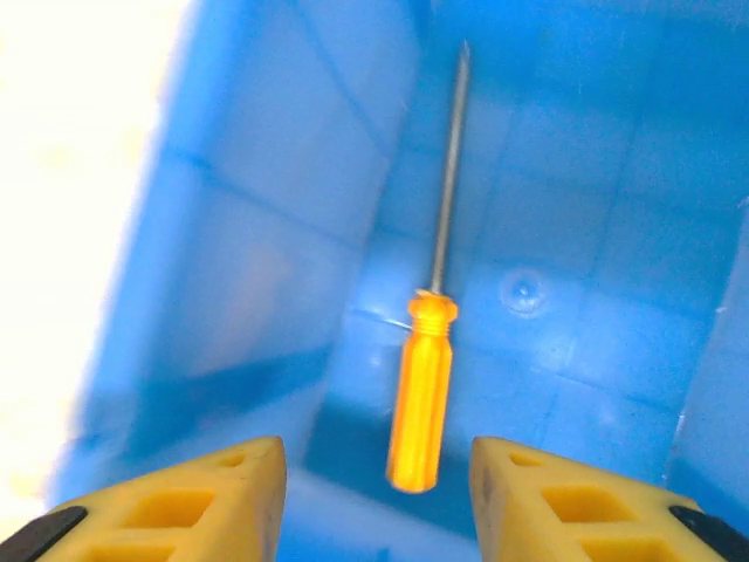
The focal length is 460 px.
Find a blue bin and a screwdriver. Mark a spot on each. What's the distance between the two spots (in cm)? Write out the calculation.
Blue bin: at (597, 281), depth ~ 16.4 cm
Screwdriver: at (427, 354), depth ~ 16.0 cm
Gap in the image plane ~ 6.6 cm
Depth gap = 16.4 - 16.0 = 0.4 cm
Distance = sqrt(gap in the image plane**2 + depth gap**2) = sqrt(6.6**2 + 0.4**2) = 6.6 cm
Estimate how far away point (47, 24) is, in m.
0.22
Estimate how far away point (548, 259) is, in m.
0.17
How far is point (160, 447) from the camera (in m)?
0.09
